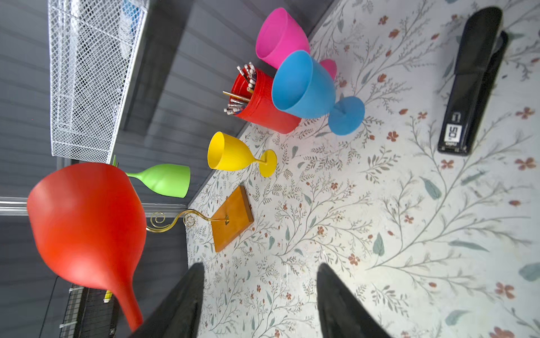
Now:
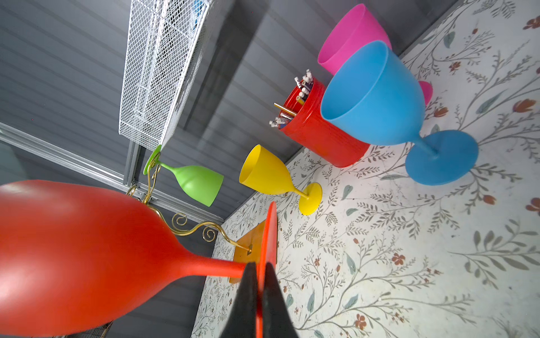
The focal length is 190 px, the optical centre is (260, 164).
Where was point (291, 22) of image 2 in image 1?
[220, 11]
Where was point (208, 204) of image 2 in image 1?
[183, 196]
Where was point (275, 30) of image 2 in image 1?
[206, 19]
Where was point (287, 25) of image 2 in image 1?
[217, 14]
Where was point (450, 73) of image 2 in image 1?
[344, 54]
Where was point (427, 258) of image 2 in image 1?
[348, 180]
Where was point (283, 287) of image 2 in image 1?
[264, 234]
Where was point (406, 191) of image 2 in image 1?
[331, 141]
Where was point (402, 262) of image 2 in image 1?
[336, 187]
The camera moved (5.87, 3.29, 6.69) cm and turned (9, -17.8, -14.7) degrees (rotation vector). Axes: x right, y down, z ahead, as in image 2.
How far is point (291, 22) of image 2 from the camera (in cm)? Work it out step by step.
Match in image 1: (220, 11)
Lens distortion: small, but non-square pixels can throw off triangulation
Estimated depth ≈ 39.9 cm
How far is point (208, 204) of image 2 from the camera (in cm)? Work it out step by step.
Match in image 1: (183, 196)
Lens distortion: small
Corrected for the turn = (183, 196) rotated by (-9, 17.8, 14.7) degrees = (235, 211)
Shift in x = 235 - 208 = 27 px
Pixels from centre = 235 - 260 = -25 px
Depth = (focal length × move right - pixels from centre × move ahead) / shift = (190 × 5.87 - (-25) × 6.69) / 27 = (1115.3 - (-167.25)) / 27 = 1282.55 / 27 = 47.5 cm
